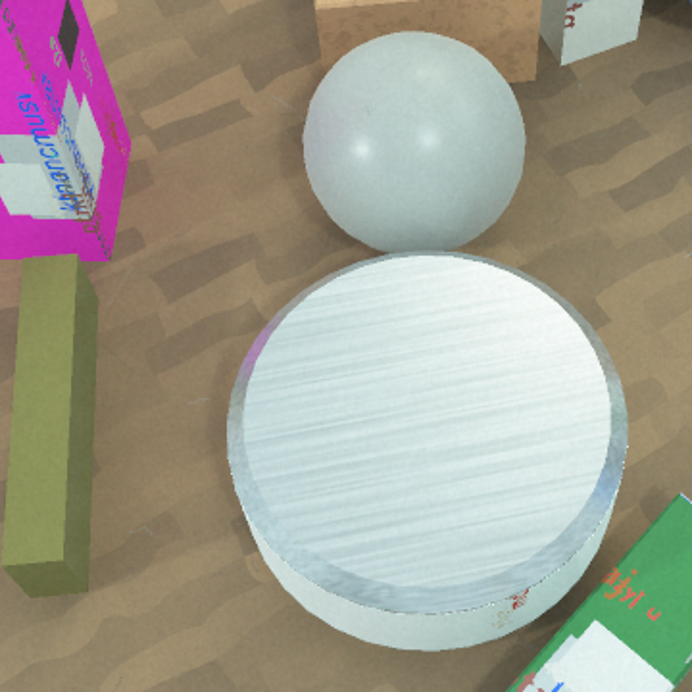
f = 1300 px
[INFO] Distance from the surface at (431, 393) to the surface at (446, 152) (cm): 5.6
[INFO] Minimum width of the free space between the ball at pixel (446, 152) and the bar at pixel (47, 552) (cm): 5.7
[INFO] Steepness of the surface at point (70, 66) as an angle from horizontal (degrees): 90
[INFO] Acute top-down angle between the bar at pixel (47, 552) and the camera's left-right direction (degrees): 87
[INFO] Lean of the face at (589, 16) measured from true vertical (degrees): 0
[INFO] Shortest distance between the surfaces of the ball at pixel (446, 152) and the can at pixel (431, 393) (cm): 0.6
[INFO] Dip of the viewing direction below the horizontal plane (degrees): 61
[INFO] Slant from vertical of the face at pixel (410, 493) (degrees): 90
